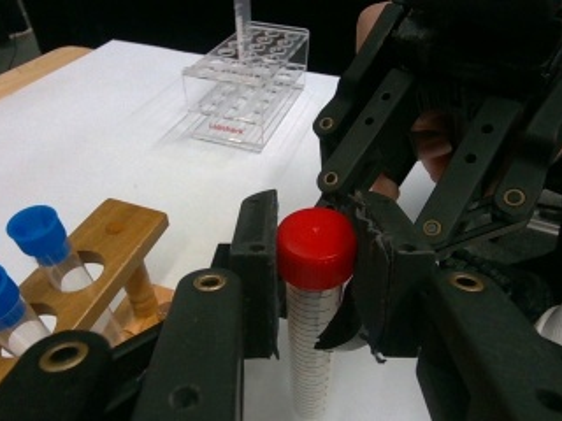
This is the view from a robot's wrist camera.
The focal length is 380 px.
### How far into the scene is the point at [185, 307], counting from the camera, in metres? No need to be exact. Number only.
0.06

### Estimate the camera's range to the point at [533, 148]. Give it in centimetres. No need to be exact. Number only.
10

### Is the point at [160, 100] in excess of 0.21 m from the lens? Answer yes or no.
Yes

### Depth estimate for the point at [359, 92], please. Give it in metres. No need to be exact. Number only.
0.14

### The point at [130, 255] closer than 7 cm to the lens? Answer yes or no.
No

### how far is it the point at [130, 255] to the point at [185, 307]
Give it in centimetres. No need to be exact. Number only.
12

